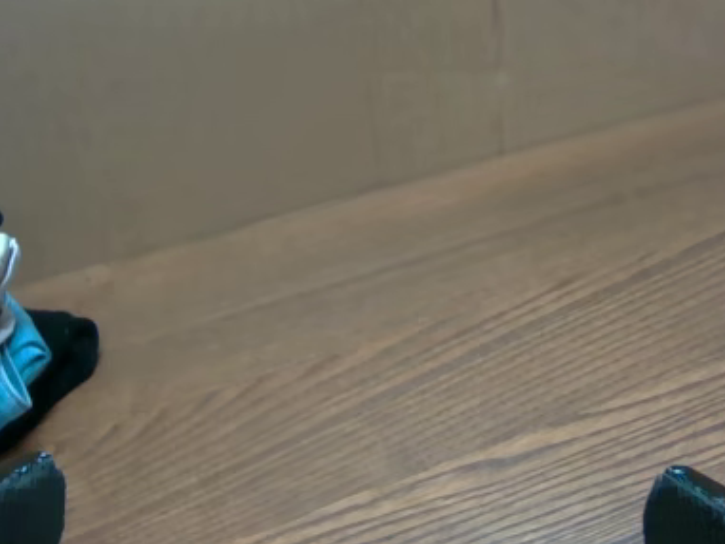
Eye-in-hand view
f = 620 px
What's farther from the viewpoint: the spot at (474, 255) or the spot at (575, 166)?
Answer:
the spot at (575, 166)
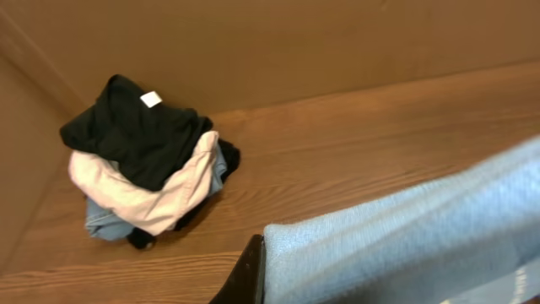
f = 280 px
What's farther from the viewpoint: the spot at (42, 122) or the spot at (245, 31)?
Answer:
the spot at (42, 122)
